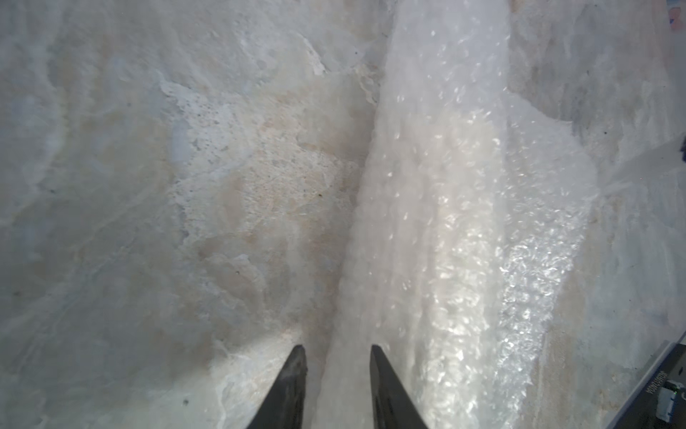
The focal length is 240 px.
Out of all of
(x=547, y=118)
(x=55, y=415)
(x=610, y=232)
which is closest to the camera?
(x=55, y=415)

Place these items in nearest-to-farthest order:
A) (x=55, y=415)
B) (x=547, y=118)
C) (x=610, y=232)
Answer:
(x=55, y=415), (x=547, y=118), (x=610, y=232)

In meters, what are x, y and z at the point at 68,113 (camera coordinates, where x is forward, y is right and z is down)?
(0.105, -0.118, -0.043)

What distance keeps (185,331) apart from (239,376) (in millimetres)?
35

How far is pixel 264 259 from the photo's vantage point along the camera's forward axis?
0.132 m

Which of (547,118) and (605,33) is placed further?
(605,33)

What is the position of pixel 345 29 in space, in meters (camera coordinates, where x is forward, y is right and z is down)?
(0.153, 0.005, -0.112)

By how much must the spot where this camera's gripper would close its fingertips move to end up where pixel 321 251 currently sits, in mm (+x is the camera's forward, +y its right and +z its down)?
(48, -10, -31)

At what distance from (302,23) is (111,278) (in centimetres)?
16.1

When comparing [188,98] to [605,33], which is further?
[605,33]

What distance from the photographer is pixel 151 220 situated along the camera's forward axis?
0.376 ft

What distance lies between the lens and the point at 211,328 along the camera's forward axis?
0.401 feet

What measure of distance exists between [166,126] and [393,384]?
14.2 cm

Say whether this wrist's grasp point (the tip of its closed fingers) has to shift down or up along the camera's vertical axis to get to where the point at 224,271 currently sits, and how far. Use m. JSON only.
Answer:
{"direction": "up", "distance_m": 0.024}

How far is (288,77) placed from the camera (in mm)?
139

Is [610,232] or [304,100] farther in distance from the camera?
[610,232]

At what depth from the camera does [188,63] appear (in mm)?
122

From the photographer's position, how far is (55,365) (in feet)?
0.333

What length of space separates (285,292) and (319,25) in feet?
0.496

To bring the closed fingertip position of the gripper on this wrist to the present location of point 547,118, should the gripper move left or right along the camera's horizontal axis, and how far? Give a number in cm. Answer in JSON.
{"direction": "right", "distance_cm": 19.4}

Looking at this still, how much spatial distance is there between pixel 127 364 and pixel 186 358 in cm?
2.4

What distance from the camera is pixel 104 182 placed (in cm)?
10.9

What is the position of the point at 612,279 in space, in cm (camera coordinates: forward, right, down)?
(25.7, 29.4, 6.1)

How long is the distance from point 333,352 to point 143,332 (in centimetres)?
9.8

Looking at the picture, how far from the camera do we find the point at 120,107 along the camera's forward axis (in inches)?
4.39

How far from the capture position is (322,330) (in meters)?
0.143

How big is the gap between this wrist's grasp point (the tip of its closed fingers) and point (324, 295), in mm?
49
